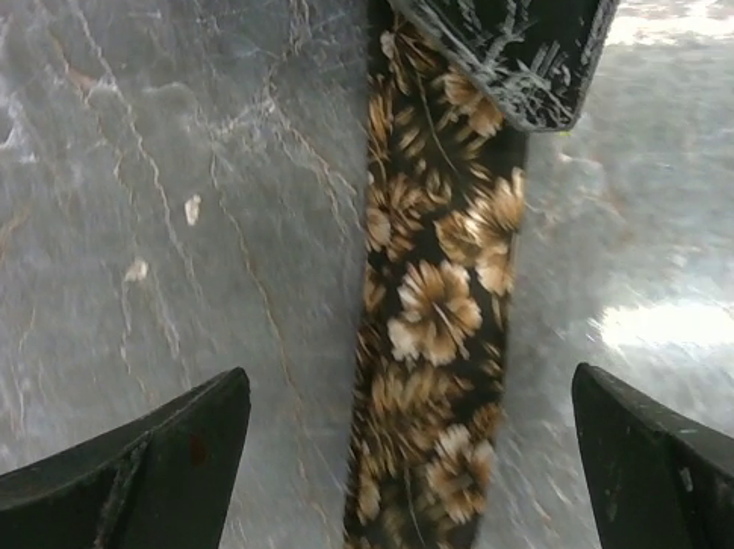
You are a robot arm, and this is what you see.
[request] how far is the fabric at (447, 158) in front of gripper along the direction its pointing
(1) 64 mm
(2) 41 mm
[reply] 2
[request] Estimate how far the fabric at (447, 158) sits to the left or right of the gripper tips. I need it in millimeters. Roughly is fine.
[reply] right 9 mm
